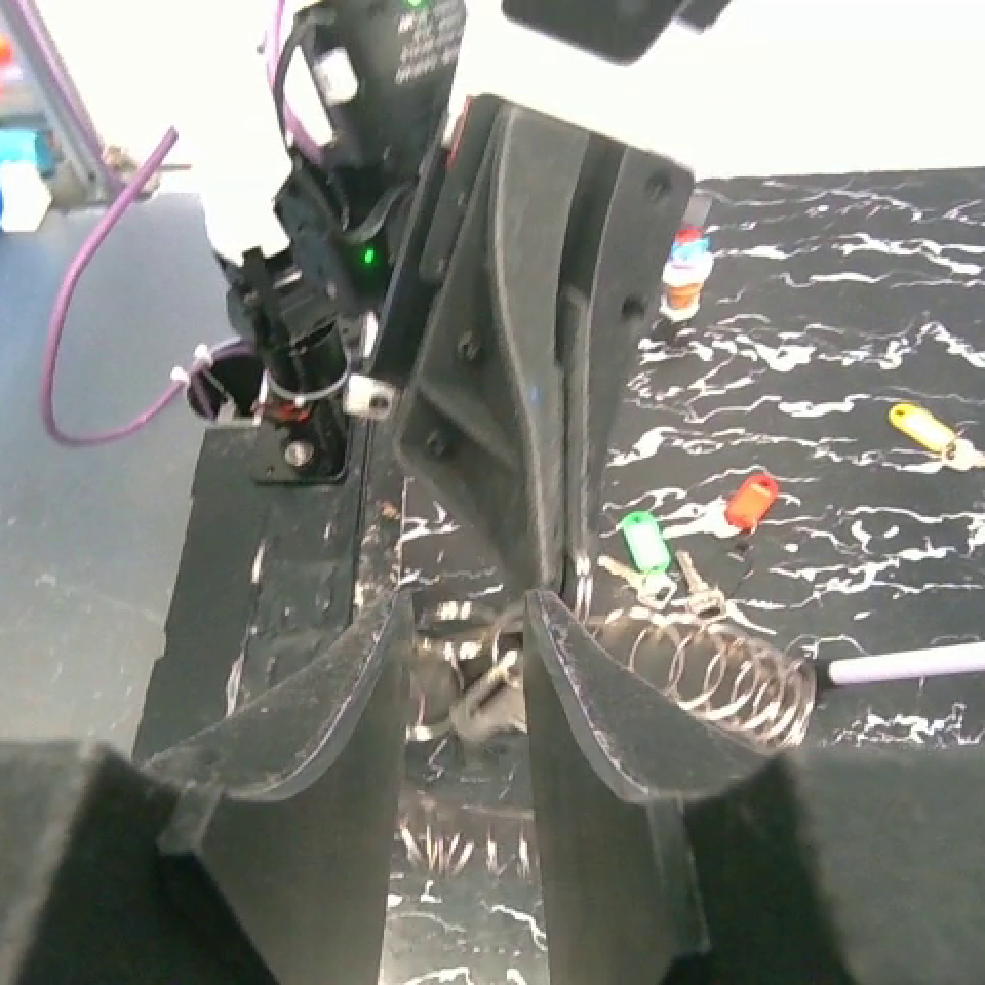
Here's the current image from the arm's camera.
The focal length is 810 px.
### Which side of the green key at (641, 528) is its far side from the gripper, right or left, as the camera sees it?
Right

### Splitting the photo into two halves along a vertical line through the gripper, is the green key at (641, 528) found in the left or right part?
Right

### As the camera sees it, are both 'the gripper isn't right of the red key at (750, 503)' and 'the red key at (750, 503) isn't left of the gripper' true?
Yes

